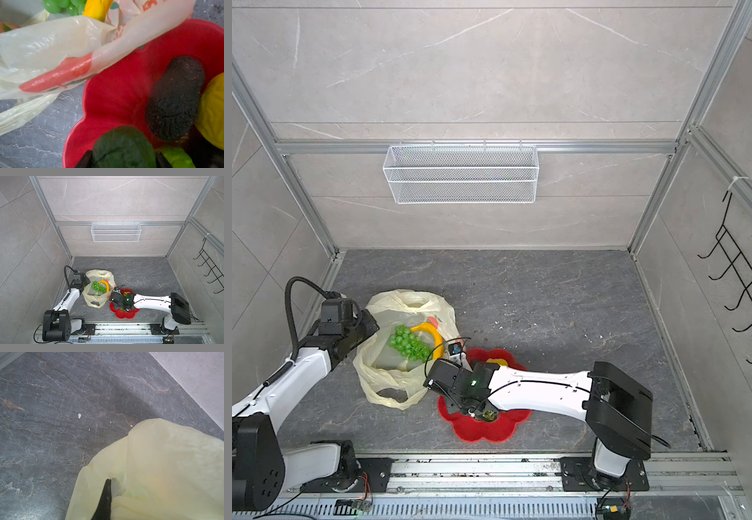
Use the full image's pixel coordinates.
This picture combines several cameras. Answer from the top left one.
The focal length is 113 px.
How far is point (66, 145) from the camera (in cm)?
11.9
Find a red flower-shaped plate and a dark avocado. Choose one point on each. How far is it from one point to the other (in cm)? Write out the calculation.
Red flower-shaped plate: at (118, 88), depth ≈ 14.0 cm
Dark avocado: at (174, 98), depth ≈ 10.5 cm
Gap across the image ≈ 5.5 cm
Depth gap = 14.0 − 10.5 = 3.5 cm
Distance = √(gap across the image² + depth gap²) = √(5.5² + 3.5²) = 6.5 cm
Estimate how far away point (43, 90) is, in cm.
7.8
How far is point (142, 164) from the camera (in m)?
0.072
